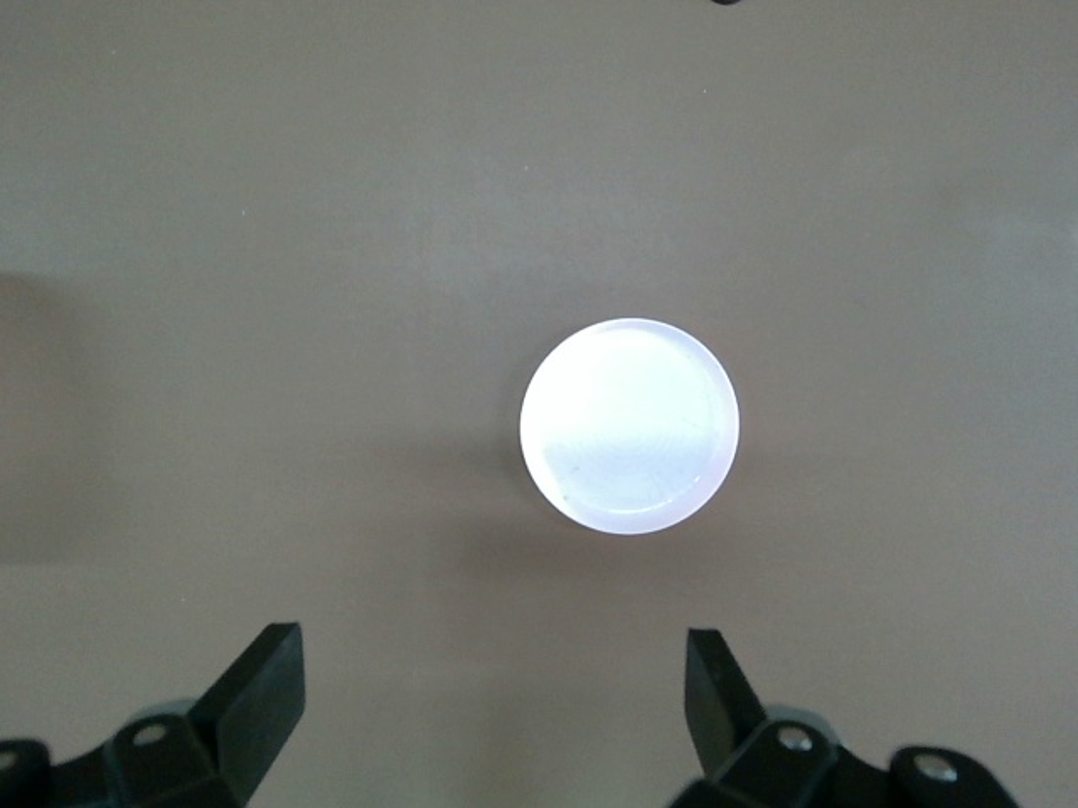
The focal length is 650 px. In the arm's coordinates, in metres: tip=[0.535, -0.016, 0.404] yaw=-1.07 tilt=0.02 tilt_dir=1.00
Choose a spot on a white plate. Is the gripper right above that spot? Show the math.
White plate: at (630, 421)
Going straight down, the gripper lands at: (530, 431)
Gap right in the image ≈ 0.086 m
Gap up in the image ≈ 0.007 m
Image right, in the arm's axes = (cos(yaw), sin(yaw)) = (cos(-1.07), sin(-1.07)) = (0.480, -0.877)
Image up, in the arm's axes = (-sin(yaw), cos(yaw)) = (0.877, 0.480)
Move = gap right × image right + gap up × image up = 0.086 × (0.480, -0.877) + 0.007 × (0.877, 0.480) = (0.047, -0.072) m
Target = tip + move = (0.535, -0.016) + (0.047, -0.072) = (0.582, -0.088) m
Length of the move = √(0.047² + (-0.072)²) = 0.086 m
Lined up (within 0.02 m)? 0.086 ≥ 0.02, so no
